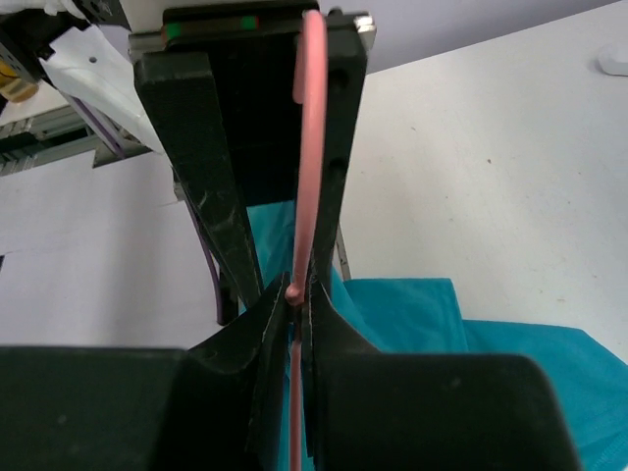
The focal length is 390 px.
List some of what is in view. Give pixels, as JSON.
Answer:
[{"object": "pink hanger", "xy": [311, 147]}]

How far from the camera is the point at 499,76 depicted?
1.896ft

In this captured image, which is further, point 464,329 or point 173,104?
point 464,329

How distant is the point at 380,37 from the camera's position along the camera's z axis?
2.077 ft

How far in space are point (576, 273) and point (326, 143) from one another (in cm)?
37.9

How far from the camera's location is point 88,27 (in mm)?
380

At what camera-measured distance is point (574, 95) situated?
20.56 inches

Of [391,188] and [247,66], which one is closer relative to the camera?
[247,66]

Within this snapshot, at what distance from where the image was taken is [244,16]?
0.389ft

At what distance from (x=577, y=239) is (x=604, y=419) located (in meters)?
0.187

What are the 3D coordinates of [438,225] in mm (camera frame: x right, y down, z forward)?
(150, -20, 465)

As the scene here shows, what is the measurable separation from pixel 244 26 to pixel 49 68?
1.197 ft

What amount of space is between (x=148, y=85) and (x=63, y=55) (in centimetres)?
35.1

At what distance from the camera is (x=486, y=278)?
0.415 meters

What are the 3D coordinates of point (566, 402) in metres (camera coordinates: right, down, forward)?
(0.215, 0.137, 0.323)

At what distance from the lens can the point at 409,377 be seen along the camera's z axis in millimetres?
32

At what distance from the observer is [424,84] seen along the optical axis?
60.6 centimetres

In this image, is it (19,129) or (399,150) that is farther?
(19,129)
